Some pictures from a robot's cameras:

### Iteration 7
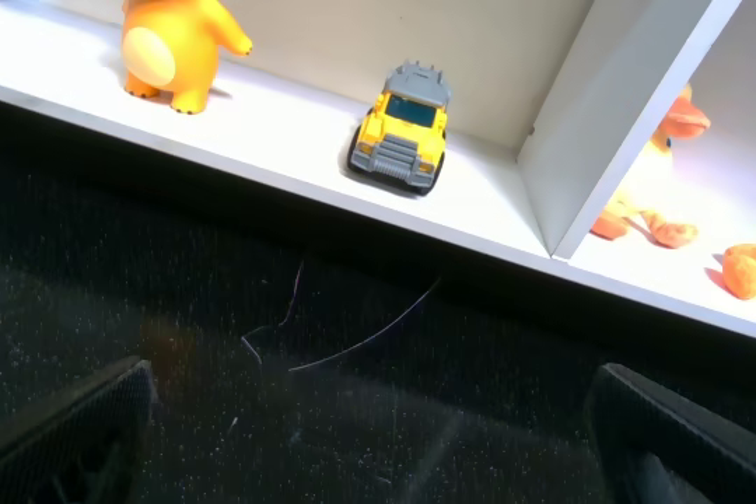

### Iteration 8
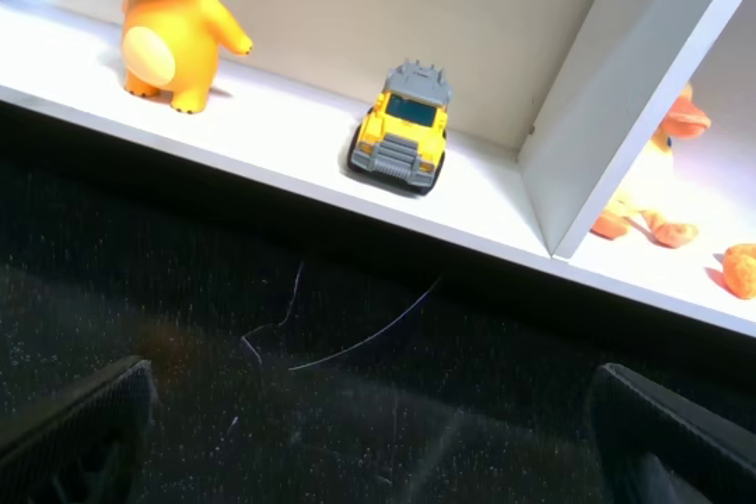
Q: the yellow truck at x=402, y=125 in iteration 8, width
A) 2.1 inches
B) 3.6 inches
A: A)
